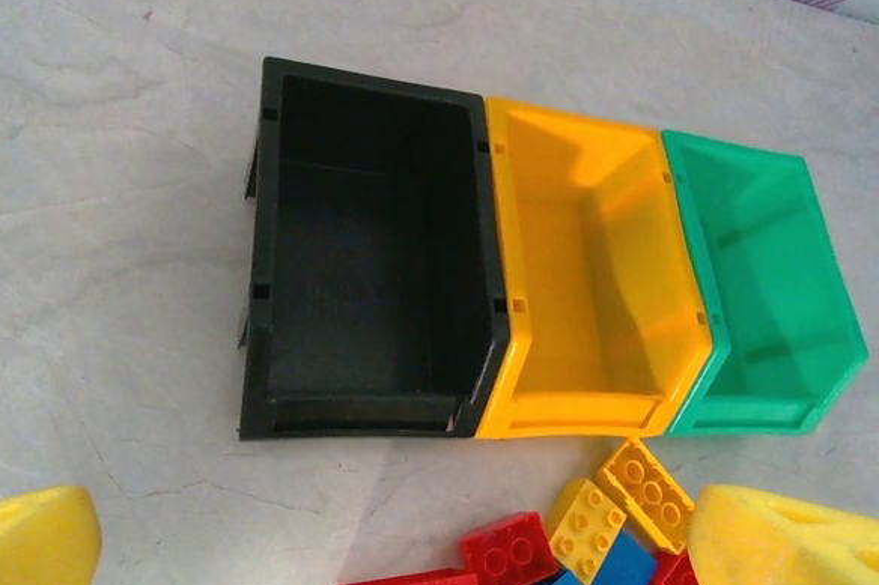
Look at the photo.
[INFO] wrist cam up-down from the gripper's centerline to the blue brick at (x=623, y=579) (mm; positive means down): 211
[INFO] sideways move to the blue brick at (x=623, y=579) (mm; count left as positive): -130
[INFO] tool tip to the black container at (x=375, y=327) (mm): 250
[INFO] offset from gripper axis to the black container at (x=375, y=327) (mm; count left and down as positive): [8, 94]
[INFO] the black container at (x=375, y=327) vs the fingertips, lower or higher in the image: higher
